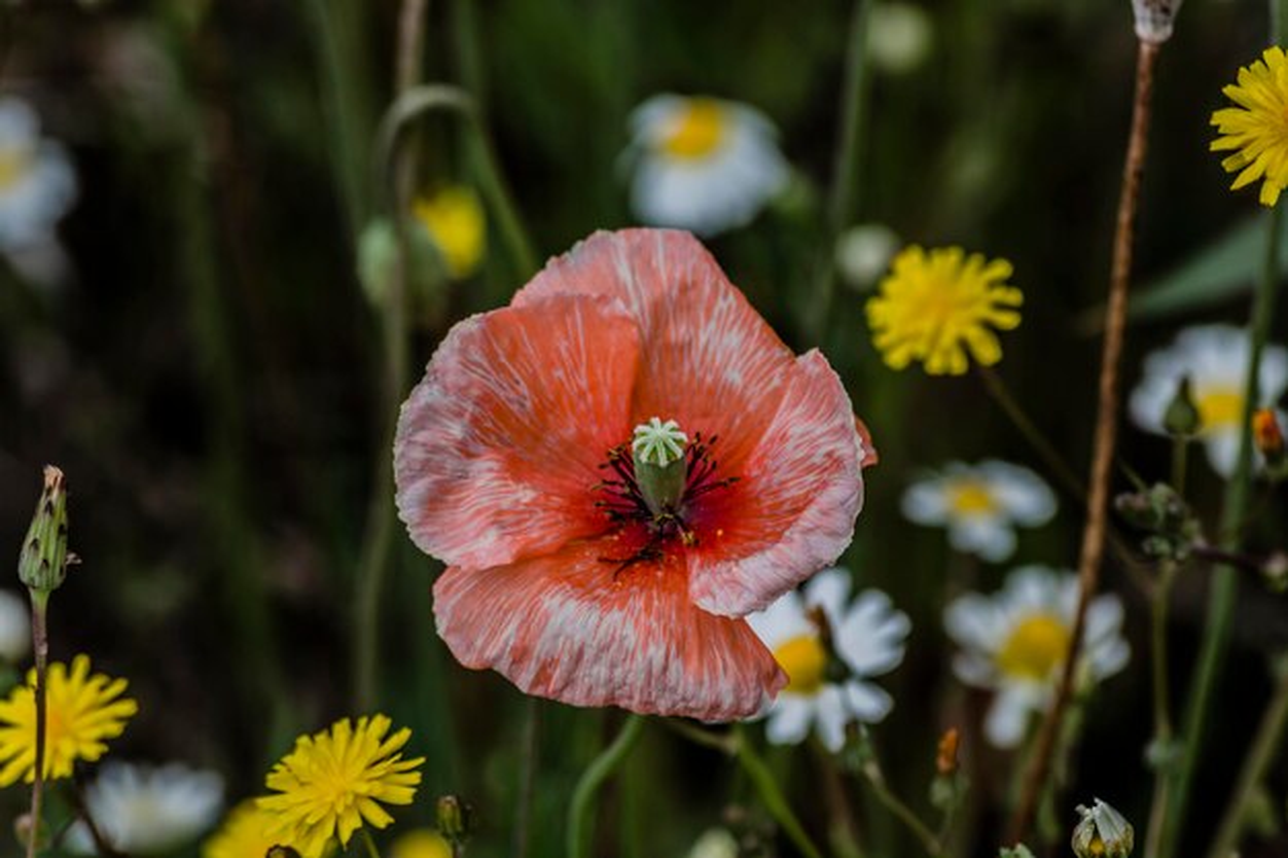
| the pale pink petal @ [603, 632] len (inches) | 2 |
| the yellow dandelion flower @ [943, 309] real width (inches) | 1 |
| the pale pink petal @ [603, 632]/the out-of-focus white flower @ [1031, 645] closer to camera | pale pink petal |
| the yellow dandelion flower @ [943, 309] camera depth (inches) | 17 |
